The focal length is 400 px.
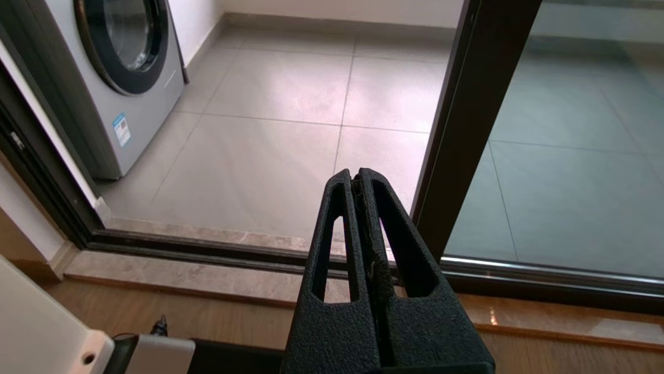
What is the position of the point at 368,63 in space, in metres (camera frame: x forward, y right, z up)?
(1.945, 0.172, 0.603)

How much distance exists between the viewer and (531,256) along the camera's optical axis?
4.095ft

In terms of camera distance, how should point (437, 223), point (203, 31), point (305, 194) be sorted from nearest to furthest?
1. point (437, 223)
2. point (305, 194)
3. point (203, 31)

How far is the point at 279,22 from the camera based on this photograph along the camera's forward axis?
7.108ft

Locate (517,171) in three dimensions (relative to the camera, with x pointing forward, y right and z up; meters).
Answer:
(1.509, 0.701, 0.057)

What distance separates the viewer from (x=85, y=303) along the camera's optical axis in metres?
1.075

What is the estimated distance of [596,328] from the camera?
104.6cm

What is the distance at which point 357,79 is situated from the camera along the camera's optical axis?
6.086ft

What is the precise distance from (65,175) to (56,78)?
27.6 centimetres

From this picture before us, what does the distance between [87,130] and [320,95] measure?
0.926 m

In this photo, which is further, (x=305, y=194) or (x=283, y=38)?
(x=283, y=38)

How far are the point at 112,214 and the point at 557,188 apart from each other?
5.195ft

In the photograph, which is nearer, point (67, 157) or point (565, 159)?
point (67, 157)

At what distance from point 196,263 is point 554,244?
1141mm

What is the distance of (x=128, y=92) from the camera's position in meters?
1.278

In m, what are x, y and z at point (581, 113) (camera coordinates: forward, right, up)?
(1.712, 1.070, 0.314)

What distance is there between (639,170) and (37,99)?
2.010m

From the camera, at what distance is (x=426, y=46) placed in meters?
2.072

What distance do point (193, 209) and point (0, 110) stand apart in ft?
1.945

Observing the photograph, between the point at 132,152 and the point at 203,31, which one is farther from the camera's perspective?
the point at 203,31

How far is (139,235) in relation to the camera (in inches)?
47.42

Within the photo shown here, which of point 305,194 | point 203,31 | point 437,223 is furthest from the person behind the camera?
point 203,31

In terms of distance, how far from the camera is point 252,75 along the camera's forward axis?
1.861m
